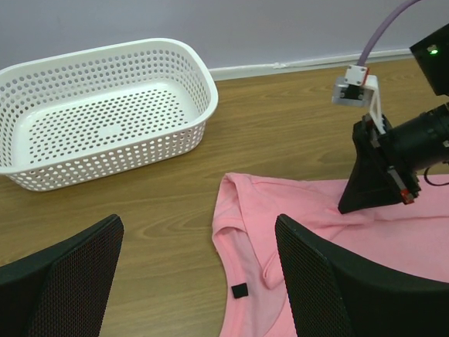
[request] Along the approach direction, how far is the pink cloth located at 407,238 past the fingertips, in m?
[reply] 0.123 metres
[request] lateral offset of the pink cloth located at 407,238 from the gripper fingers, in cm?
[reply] right: 28.3 centimetres
